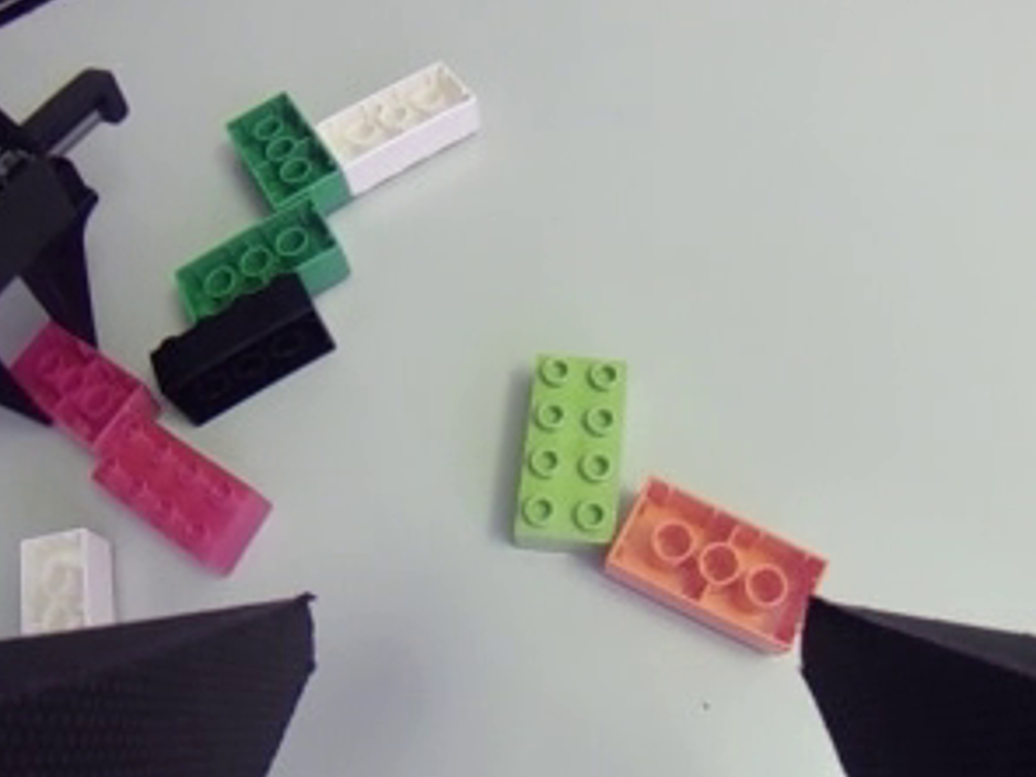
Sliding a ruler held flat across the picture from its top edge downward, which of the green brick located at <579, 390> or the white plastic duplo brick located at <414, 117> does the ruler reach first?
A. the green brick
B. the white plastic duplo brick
B
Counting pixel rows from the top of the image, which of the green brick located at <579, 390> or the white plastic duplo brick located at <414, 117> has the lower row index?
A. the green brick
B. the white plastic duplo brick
B
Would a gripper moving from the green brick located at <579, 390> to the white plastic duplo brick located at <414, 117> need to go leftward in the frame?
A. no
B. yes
B
